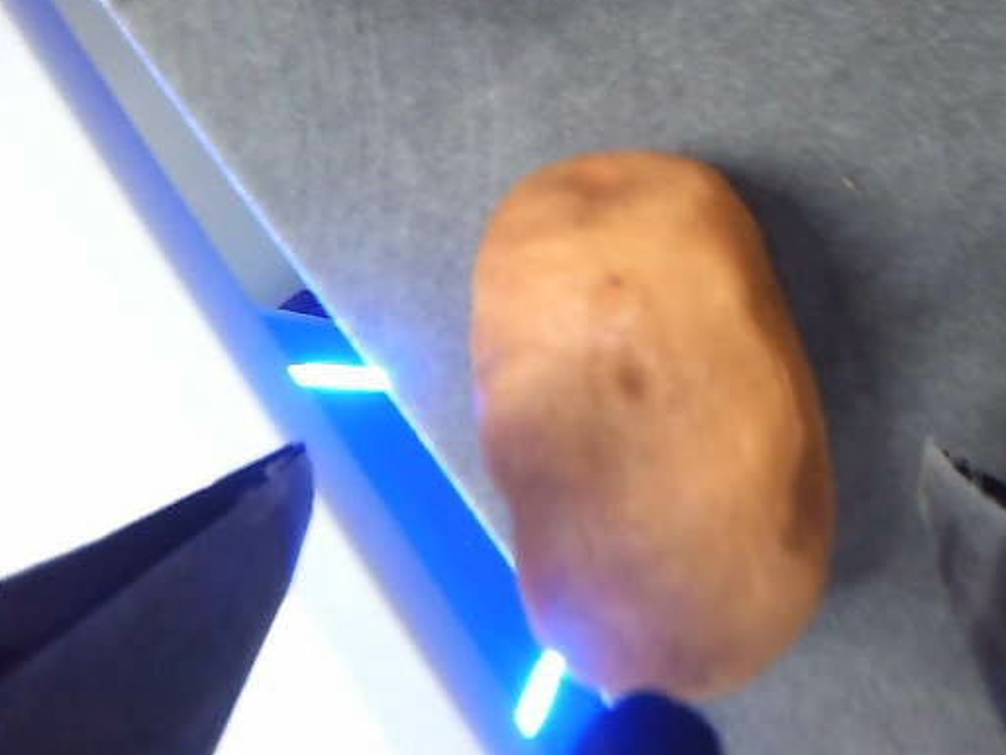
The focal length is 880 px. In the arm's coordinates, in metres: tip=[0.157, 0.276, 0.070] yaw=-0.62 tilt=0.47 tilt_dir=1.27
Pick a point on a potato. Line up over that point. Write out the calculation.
Potato: at (655, 442)
Spot straight below the gripper: (655, 494)
Error right in the image ≈ 0.000 m
Error up in the image ≈ 0.009 m
Image right, in the arm's axes = (cos(yaw), sin(yaw)) = (cos(-0.62), sin(-0.62)) = (0.814, -0.581)
Image up, in the arm's axes = (-sin(yaw), cos(yaw)) = (0.581, 0.814)
Move = error right × image right + error up × image up = 0.000 × (0.814, -0.581) + 0.009 × (0.581, 0.814) = (0.005, 0.007) m
New position = tip + move = (0.157, 0.276) + (0.005, 0.007) = (0.162, 0.283) m
Length of the move = √(0.005² + 0.007²) = 0.009 m
Lined up before the move (within 0.02 m)? 0.009 < 0.02, so yes
